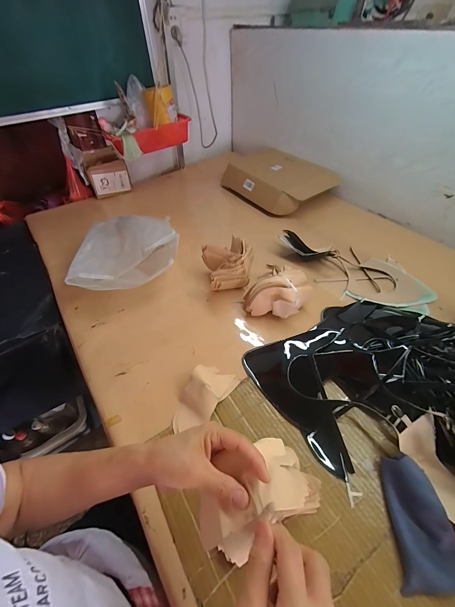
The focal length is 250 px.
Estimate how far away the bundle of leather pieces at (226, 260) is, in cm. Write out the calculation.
Edge pixels: (233, 235), (233, 289)
Actual size ≈ 14.3 cm
Size in pixels = 289 - 235 = 54 px
Depth = focal length · actual size / size in pixels = 250 · 14.3 / 54 = 66.2 cm
